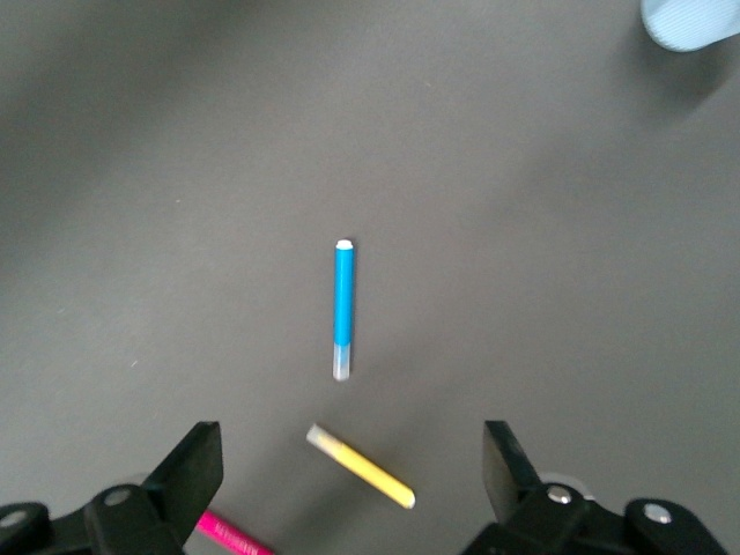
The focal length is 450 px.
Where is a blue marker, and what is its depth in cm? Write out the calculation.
Pixel: (345, 251)
Endpoints: (342, 379), (345, 239)
Size in pixels = √((345 − 342)² + (379 − 239)²) = 140 px
Actual size ≈ 13.6 cm
Distance = focal length × actual size / size in pixels = 450 × 13.6 / 140 = 43.7 cm
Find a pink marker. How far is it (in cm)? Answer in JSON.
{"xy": [212, 525], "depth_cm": 46.2}
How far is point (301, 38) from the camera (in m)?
0.37
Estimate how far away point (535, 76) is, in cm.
37.9
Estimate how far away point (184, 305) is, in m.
0.42
